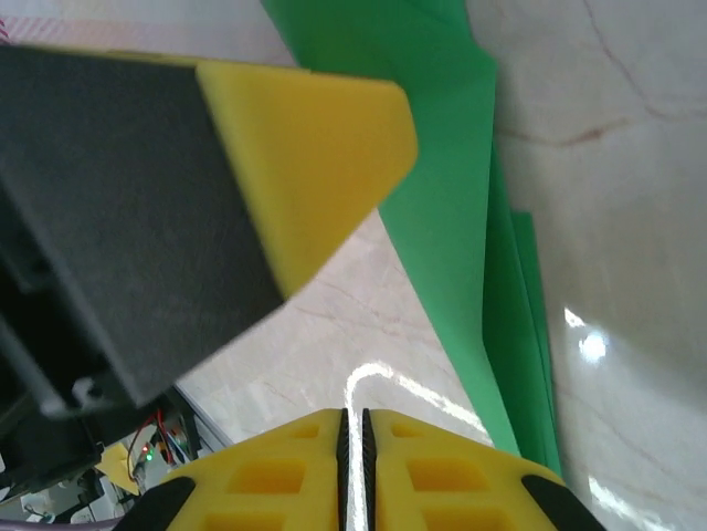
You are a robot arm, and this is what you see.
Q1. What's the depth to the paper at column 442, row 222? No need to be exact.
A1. roughly 12 cm

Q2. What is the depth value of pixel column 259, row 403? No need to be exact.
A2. roughly 27 cm

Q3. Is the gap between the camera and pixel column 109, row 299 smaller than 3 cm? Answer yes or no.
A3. no

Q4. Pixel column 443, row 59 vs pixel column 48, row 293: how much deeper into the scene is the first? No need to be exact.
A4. roughly 2 cm

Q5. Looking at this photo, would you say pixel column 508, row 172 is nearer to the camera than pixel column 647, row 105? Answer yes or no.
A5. no

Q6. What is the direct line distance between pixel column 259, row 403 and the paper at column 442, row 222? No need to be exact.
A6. roughly 19 cm

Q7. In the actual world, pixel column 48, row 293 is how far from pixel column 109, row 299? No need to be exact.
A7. roughly 3 cm

